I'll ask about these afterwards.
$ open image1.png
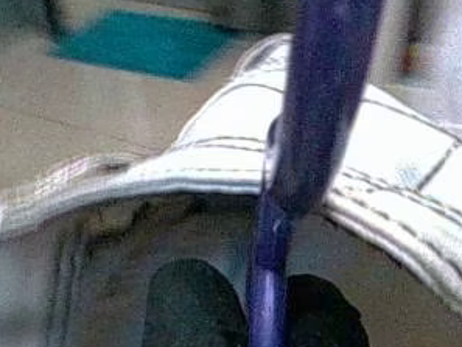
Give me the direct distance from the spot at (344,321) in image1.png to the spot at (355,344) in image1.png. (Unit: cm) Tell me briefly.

They're about 0.5 centimetres apart.

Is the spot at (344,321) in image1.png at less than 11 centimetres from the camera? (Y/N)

Y

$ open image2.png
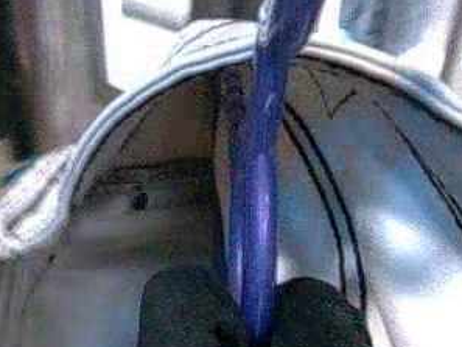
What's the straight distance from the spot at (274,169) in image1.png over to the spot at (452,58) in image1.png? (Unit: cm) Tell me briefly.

Looks like 61.0 centimetres.

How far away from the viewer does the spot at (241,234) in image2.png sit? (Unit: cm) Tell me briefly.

8.9 centimetres from the camera.

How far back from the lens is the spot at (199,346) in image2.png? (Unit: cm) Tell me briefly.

Somewhere near 6.8 centimetres.

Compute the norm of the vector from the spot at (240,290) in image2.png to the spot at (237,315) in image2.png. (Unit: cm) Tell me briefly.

Somewhere around 0.9 centimetres.

